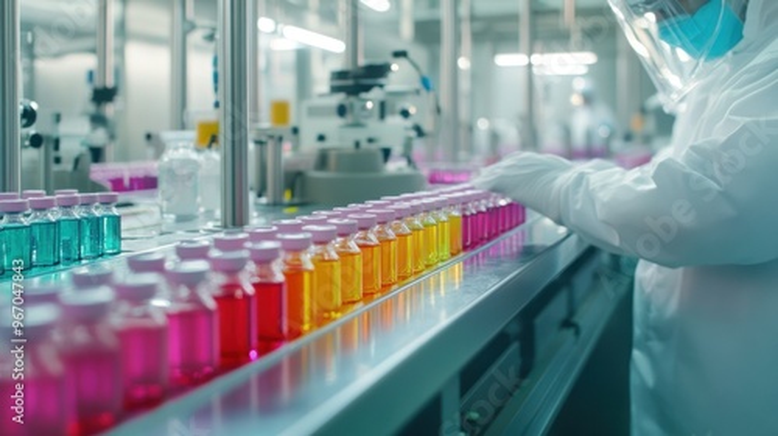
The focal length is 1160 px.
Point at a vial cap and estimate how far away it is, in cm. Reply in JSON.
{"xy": [86, 302], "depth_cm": 51.9}
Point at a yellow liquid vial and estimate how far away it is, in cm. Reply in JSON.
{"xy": [299, 301], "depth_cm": 65.5}
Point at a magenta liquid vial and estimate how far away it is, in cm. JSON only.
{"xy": [142, 341], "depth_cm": 53.6}
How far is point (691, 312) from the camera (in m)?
0.943
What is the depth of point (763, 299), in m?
0.886
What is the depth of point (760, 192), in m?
0.795
